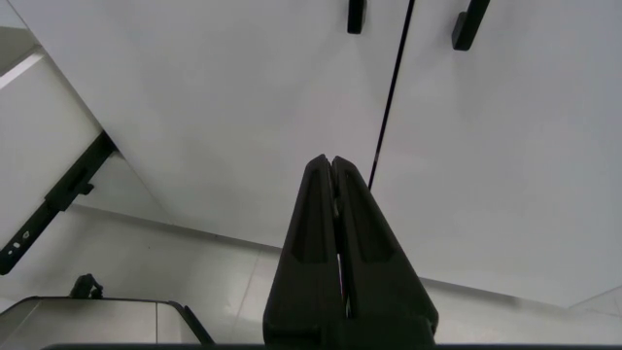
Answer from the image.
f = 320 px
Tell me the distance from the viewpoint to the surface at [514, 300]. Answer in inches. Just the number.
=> 25.3
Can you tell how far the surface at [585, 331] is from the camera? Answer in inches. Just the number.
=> 23.8
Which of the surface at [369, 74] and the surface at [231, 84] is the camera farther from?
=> surface at [231, 84]
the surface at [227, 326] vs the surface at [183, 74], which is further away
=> surface at [227, 326]
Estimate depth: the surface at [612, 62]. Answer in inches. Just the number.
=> 9.1
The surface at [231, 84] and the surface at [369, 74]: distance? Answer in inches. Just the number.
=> 5.7
